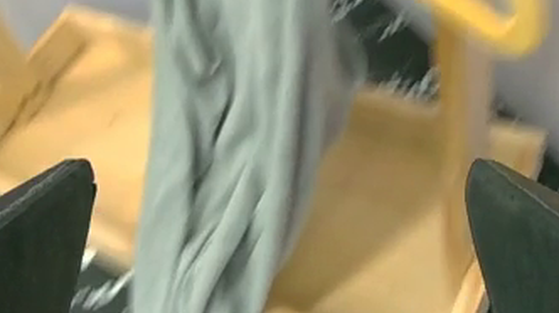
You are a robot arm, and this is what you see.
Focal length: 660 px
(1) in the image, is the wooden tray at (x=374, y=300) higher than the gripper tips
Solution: No.
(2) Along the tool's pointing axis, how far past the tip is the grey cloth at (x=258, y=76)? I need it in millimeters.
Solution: 164 mm.
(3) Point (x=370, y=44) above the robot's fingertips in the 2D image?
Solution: Yes.
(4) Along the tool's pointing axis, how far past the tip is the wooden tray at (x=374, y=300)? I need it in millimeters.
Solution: 132 mm.
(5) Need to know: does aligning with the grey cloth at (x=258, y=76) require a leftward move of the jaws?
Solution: Yes.
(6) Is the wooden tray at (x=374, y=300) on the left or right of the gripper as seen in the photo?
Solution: Right.
